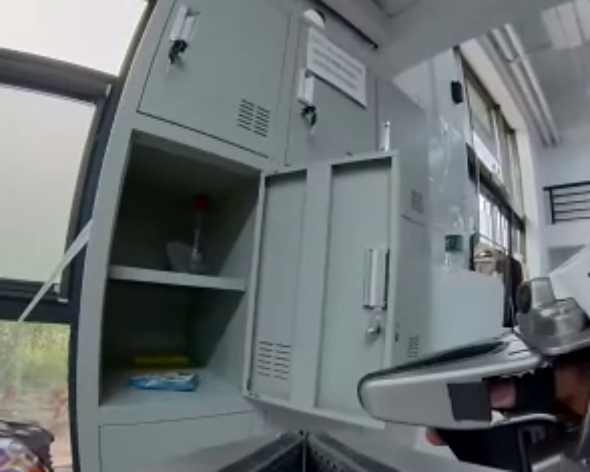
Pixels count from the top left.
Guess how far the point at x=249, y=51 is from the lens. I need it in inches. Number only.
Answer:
24
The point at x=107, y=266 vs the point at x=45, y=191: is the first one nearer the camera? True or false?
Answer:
true
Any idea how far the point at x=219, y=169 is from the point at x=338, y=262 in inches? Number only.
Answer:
11
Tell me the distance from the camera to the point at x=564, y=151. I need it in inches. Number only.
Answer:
201
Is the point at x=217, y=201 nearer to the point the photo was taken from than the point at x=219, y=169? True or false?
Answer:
false
